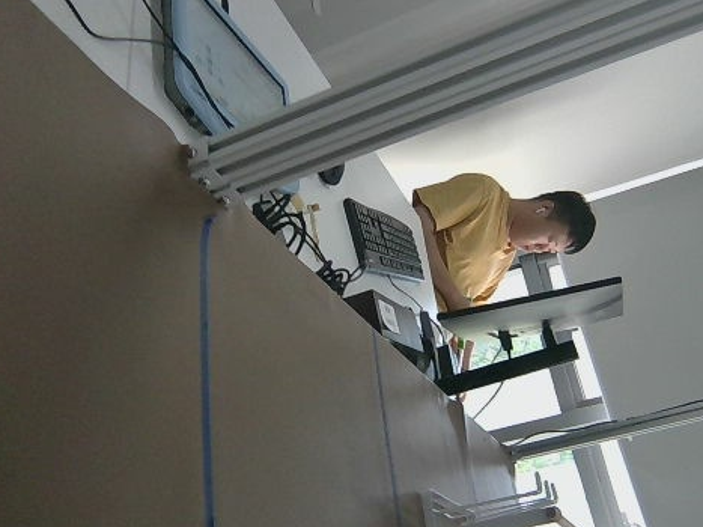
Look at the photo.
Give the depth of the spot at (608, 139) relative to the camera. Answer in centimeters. 271.5 cm
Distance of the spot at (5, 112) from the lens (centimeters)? 44.7 cm
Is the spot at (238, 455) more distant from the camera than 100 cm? no
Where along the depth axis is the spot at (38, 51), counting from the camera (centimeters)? 49.2 cm
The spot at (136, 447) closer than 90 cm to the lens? yes
